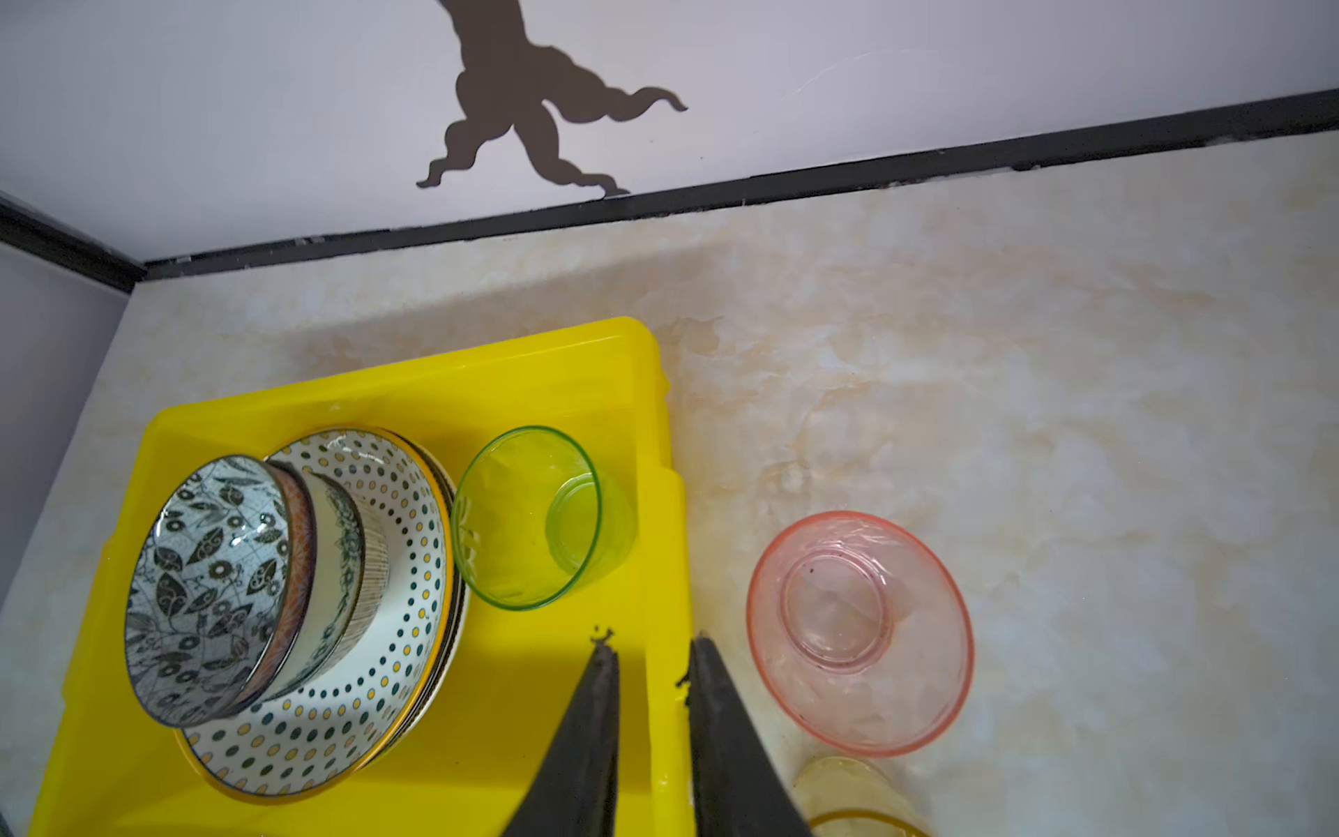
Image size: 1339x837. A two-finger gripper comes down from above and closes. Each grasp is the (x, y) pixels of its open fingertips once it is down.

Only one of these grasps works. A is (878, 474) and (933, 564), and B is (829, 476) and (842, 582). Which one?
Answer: B

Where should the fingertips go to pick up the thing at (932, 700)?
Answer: [[876, 577], [917, 522]]

